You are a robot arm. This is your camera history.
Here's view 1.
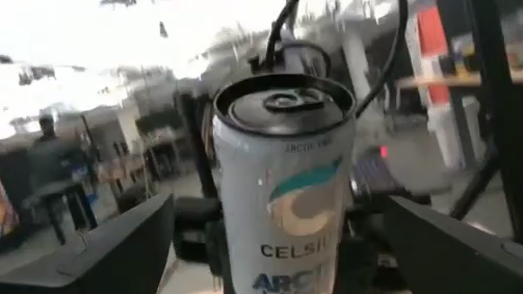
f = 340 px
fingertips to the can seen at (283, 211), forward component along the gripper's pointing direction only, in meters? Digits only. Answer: 0.025
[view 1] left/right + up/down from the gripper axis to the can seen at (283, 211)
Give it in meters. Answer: right: 0.004, down: 0.015
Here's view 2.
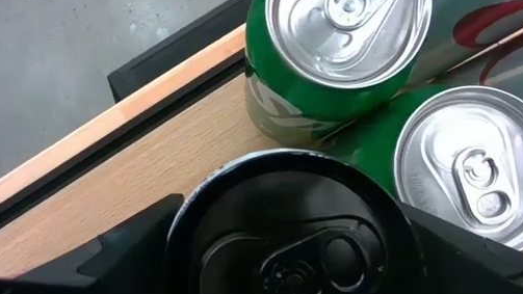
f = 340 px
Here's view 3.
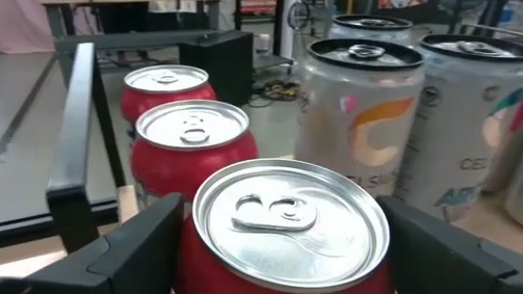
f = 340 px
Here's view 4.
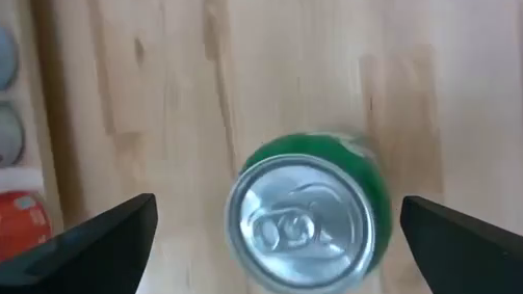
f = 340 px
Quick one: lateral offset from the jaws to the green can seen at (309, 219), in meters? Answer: right: 0.011
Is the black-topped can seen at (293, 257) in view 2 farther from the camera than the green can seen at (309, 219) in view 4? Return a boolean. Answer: False
